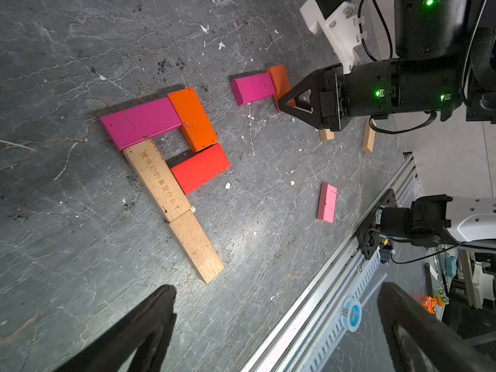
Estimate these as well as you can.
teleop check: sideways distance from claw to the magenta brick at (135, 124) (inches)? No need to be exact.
5 inches left
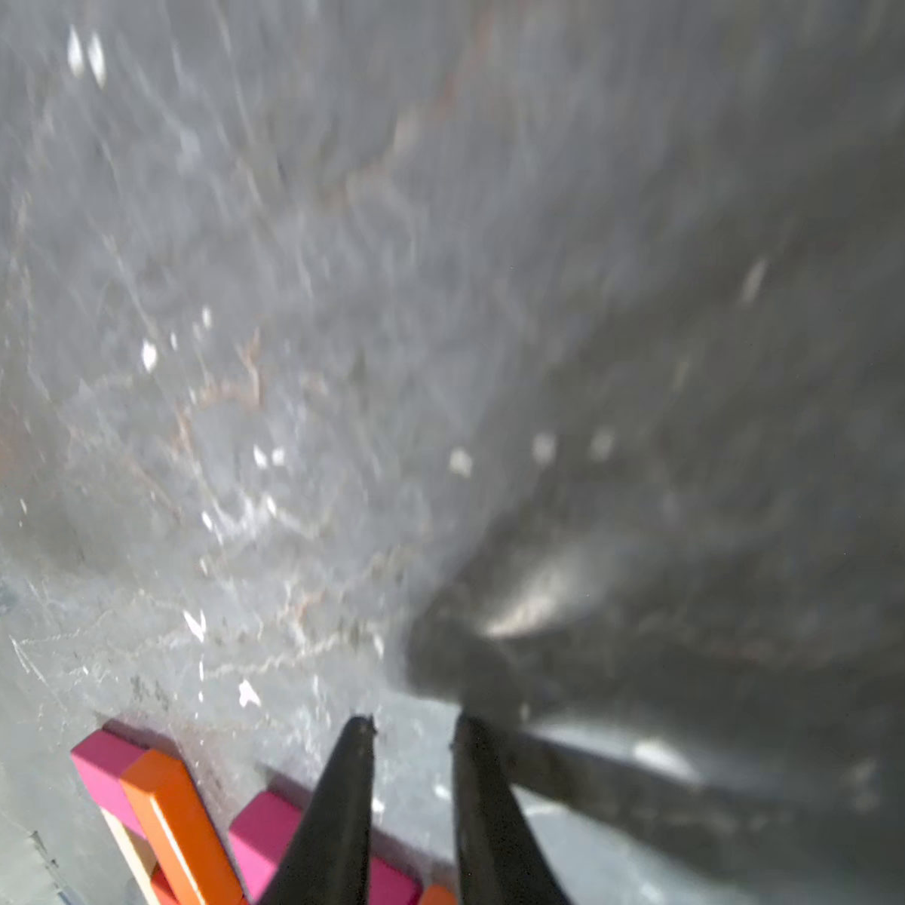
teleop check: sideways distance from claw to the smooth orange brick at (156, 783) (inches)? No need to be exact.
4 inches left
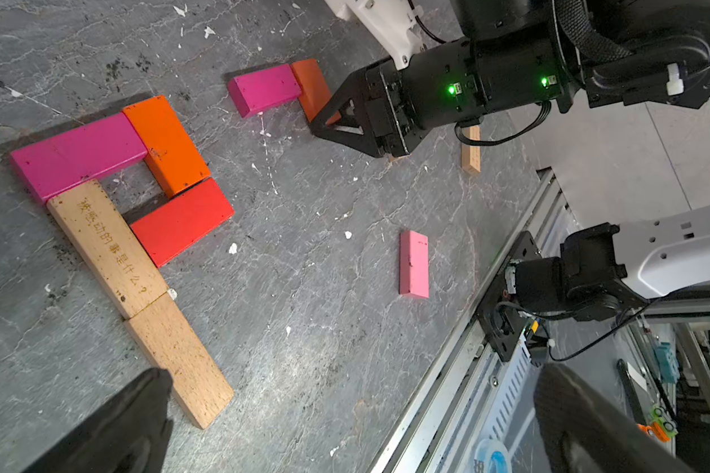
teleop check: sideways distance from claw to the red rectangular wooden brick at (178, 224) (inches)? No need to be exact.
4 inches left
